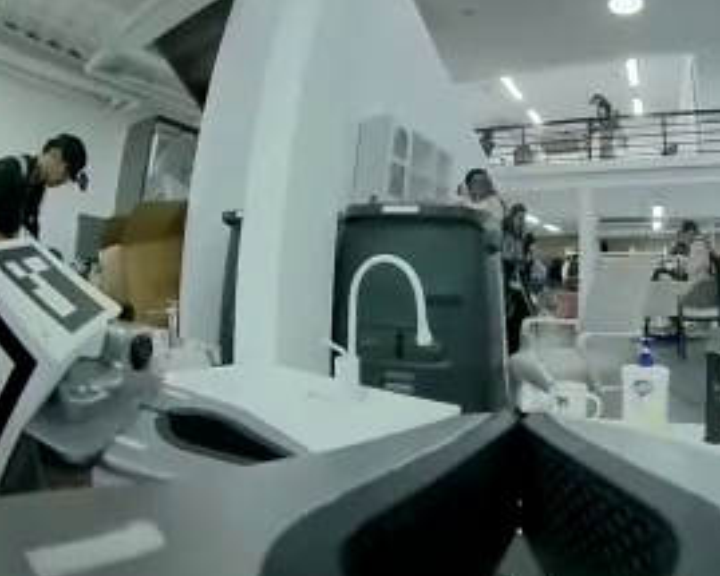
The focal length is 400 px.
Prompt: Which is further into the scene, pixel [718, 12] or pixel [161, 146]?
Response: pixel [718, 12]

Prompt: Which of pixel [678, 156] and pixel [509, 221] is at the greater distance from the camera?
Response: pixel [678, 156]

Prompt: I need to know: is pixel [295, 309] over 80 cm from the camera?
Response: yep

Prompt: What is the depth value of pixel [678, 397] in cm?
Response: 214 cm

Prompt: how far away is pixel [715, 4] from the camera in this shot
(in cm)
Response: 345 cm

